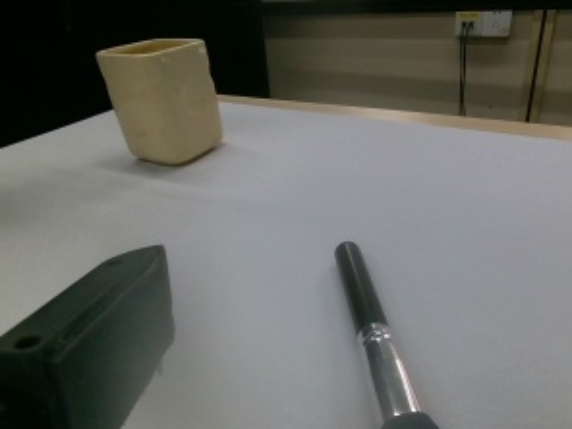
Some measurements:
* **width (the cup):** 3.7 inches
